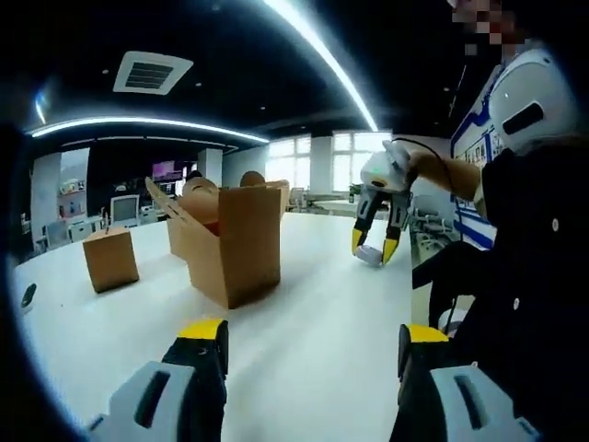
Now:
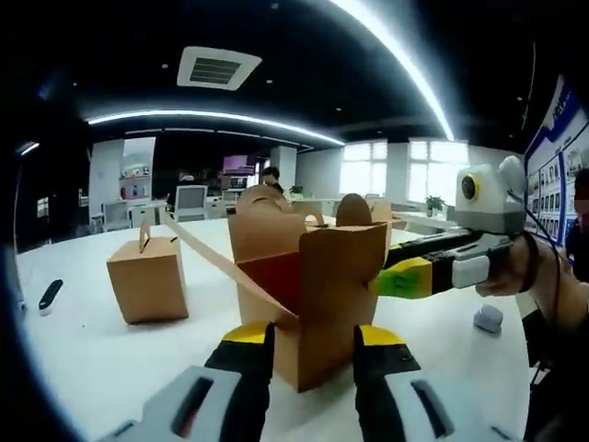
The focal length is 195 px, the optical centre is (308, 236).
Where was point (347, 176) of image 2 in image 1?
[271, 173]
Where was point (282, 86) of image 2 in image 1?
[210, 88]
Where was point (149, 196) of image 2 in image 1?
[85, 213]
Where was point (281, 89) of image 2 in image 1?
[209, 91]
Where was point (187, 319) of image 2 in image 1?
[138, 281]
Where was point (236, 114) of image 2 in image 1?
[166, 119]
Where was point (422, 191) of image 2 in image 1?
[346, 181]
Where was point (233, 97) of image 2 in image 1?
[163, 101]
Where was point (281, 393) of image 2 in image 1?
[199, 304]
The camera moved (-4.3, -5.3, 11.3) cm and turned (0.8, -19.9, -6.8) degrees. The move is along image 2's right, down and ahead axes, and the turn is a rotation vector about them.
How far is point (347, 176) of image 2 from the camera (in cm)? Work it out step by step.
Same point in image 1: (271, 173)
Lens distortion: small
With the camera's turn undone = (271, 173) rotated by (-0.8, 19.9, 6.8) degrees = (347, 176)
Disparity in x = 347 - 347 = 0 px, too small to triangulate
Depth by eye ≈ 535.4 cm
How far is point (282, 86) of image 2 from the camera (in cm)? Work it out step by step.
Same point in image 1: (210, 88)
Lens distortion: too large to triangulate
Depth by eye ≈ 234.4 cm
